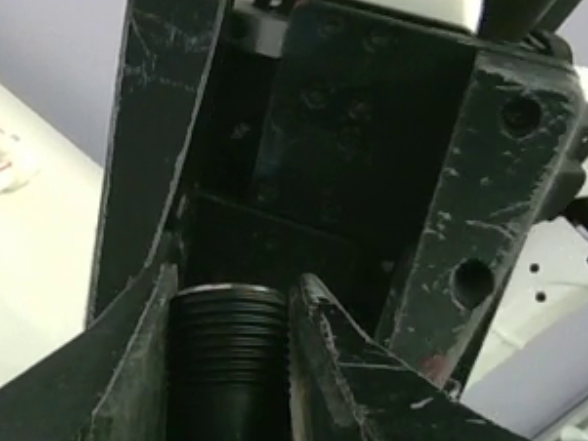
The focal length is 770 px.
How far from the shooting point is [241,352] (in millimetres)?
116

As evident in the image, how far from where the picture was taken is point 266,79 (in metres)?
0.17

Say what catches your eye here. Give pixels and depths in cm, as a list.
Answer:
- faucet (229, 379): 11.5 cm

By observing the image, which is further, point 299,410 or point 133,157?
point 133,157

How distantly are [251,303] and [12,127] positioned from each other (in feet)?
2.50

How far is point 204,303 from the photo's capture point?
0.384ft

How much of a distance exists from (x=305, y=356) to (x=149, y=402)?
2.2 centimetres

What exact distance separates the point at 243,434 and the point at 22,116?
2.617 ft

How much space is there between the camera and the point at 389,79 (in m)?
0.16

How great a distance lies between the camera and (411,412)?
83mm

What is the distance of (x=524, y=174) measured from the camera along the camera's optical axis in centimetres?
15.1

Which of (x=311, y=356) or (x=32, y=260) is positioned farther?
(x=32, y=260)

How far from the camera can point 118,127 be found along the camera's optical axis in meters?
0.16

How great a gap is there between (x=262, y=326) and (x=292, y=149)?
60 millimetres

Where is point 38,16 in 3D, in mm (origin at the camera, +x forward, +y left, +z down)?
(867, 301, -240)

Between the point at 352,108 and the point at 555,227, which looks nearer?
the point at 352,108

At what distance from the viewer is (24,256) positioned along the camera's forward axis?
67.7 cm

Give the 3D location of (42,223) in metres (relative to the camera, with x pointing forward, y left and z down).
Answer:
(0.727, 0.246, 0.003)
